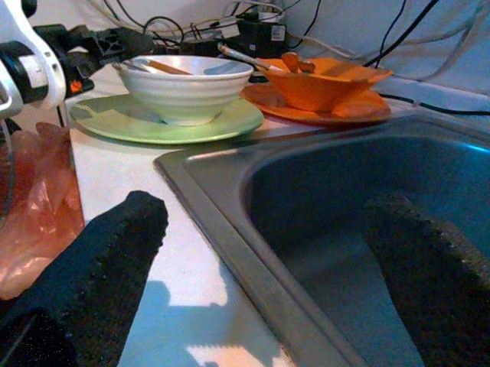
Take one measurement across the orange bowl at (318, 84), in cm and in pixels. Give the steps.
True size ≈ 14.0 cm
Opposite edges: (272, 84), (374, 84)
Apparent size = 374 - 272 = 102 px
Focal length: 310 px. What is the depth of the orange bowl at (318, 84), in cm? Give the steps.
Distance = focal length × true size / apparent size = 310 × 14.0 / 102 = 42.5 cm
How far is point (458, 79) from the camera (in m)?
0.477
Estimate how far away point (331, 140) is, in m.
0.376
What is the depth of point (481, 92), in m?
0.457
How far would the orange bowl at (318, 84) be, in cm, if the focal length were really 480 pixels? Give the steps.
Distance = focal length × true size / apparent size = 480 × 14.0 / 102 = 65.9 cm
